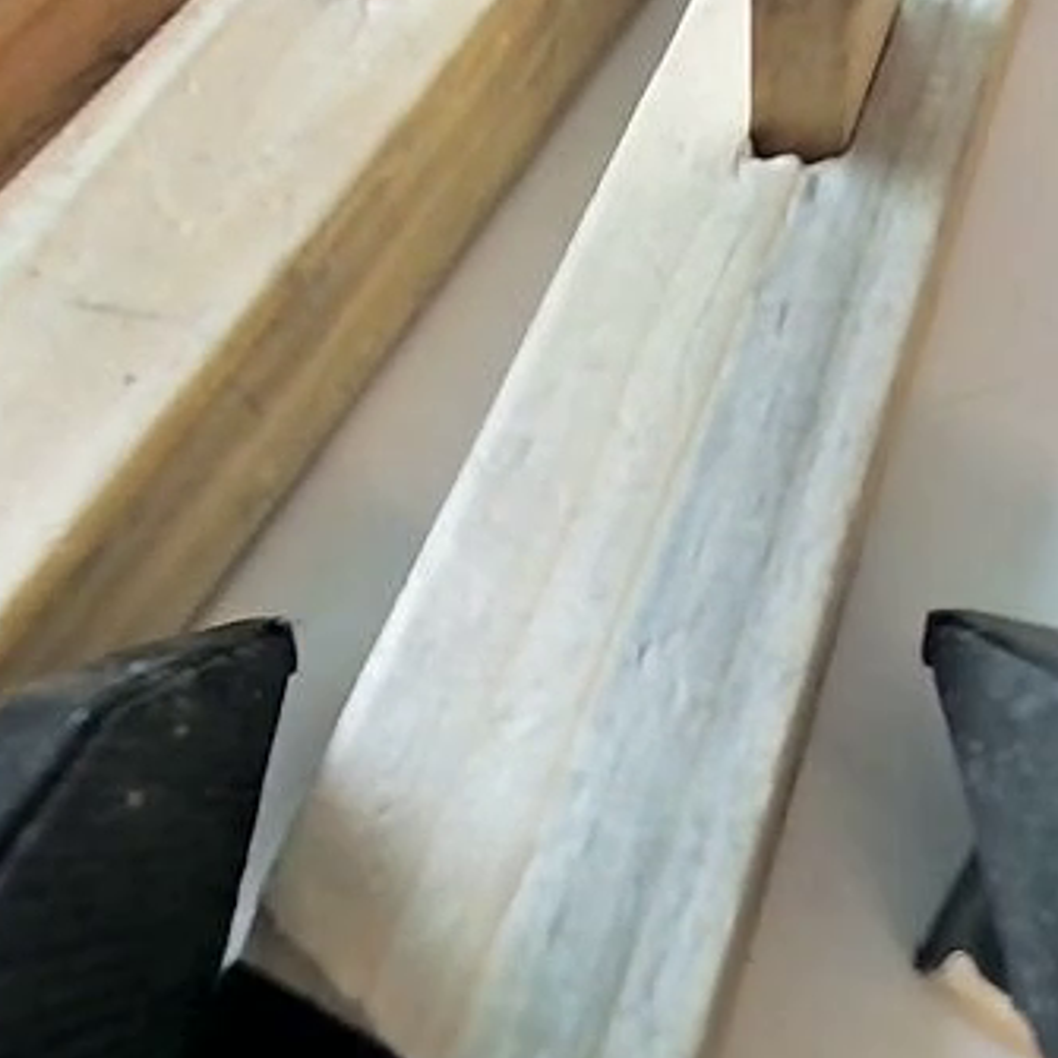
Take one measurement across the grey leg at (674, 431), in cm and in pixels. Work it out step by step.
Physical span ≈ 4.0 cm
Endpoints: (505, 379), (861, 489)
Apparent span = √((861 - 505)² + (489 - 379)²) = 373 px
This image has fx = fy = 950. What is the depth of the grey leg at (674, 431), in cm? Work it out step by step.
Depth = focal length · physical span / apparent span = 950 · 4.0 / 373 = 10.2 cm
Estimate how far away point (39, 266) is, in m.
0.104
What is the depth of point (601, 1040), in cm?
7.7
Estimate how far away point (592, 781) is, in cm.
8.6
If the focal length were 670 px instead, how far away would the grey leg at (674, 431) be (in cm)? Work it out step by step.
Depth = focal length · physical span / apparent span = 670 · 4.0 / 373 = 7.2 cm
